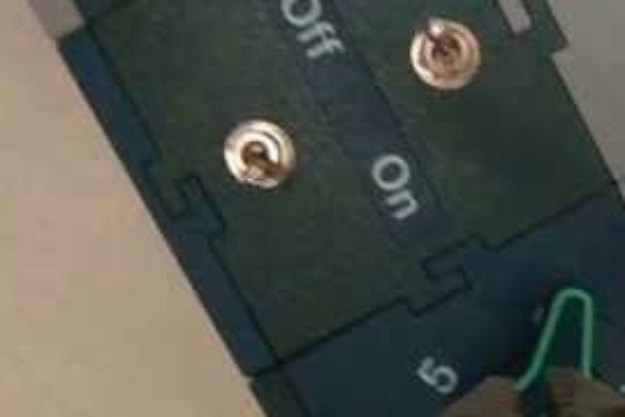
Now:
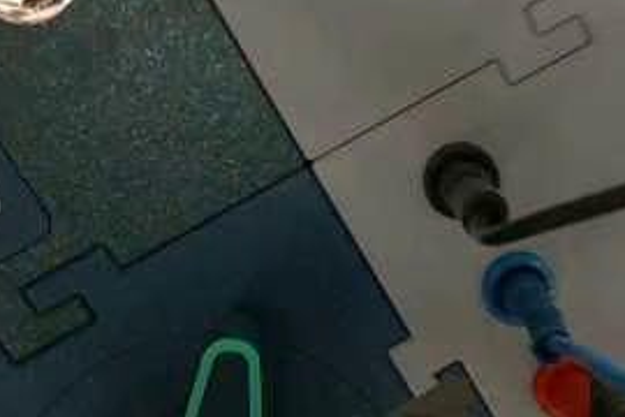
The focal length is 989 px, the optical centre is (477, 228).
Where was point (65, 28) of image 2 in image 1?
[469, 92]
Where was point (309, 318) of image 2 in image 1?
[610, 291]
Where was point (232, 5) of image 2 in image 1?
[572, 79]
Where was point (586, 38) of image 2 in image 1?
out of view
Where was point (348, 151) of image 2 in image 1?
out of view
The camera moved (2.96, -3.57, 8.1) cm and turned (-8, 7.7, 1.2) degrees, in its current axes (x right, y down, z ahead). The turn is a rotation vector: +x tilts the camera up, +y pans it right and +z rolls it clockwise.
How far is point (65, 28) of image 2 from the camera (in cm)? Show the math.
Same point in image 1: (469, 92)
Lens distortion: small
Corrected for the turn = (469, 92) rotated by (8, -7.7, -1.2) degrees = (328, -53)
Disparity in x = 328 − 65 = 263 px
Pixels from centre = 328 − 477 = -149 px
Depth = (focal length × move right − pixels from centre × move ahead) / disparity = (989 × 2.96 − (-149) × 8.1) / 263 = (2927.44 − (-1206.9)) / 263 = 4134.34 / 263 = 15.7 cm
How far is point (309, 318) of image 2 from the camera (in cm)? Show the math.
Same point in image 1: (610, 291)
Lens distortion: small
Corrected for the turn = (610, 291) rotated by (8, -7.7, -1.2) degrees = (476, 151)
Disparity in x = 476 − 309 = 167 px
Pixels from centre = 476 − 477 = -1 px
Depth = (focal length × move right − pixels from centre × move ahead) / disparity = (989 × 2.96 − (-1) × 8.1) / 167 = (2927.44 − (-8.1)) / 167 = 2935.54 / 167 = 17.6 cm
